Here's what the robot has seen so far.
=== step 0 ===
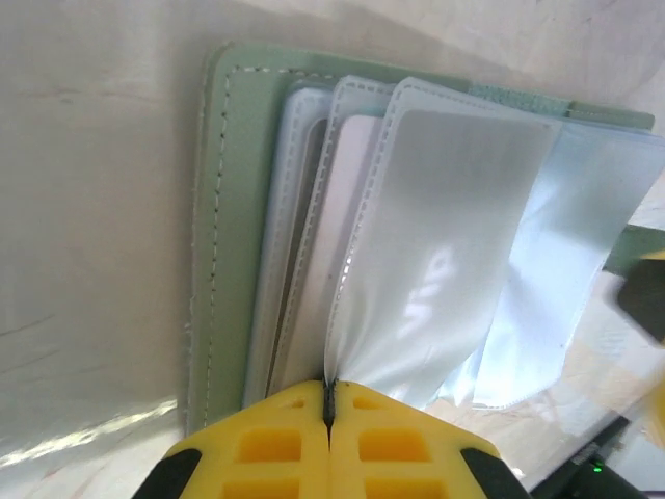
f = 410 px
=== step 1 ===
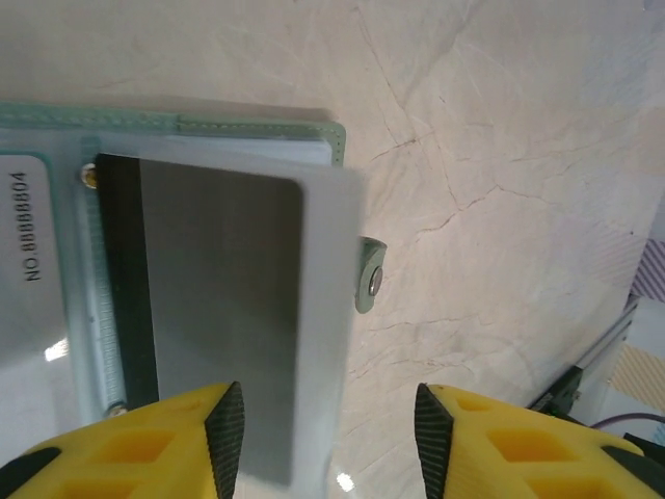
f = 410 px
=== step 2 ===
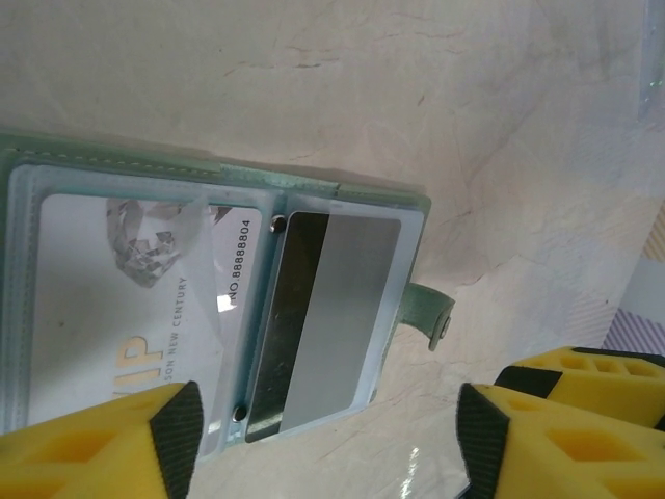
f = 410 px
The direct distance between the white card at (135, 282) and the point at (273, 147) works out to 55 mm.
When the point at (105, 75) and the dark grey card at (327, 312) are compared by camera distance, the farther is the dark grey card at (327, 312).
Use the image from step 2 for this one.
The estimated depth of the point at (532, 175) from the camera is 246 mm.
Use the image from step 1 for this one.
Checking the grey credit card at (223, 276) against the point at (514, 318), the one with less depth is the grey credit card at (223, 276).
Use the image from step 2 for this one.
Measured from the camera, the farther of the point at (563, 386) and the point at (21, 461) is the point at (563, 386).
